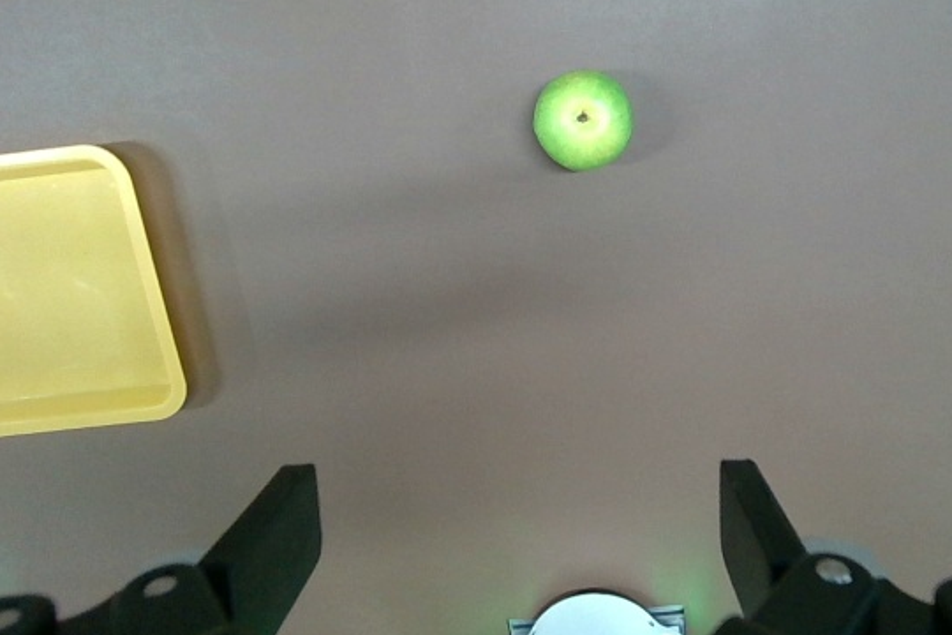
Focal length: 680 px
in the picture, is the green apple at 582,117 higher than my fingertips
yes
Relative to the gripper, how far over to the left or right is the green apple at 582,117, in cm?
2.8 right
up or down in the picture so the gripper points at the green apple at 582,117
up
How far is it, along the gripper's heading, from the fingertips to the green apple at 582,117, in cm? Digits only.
37.8
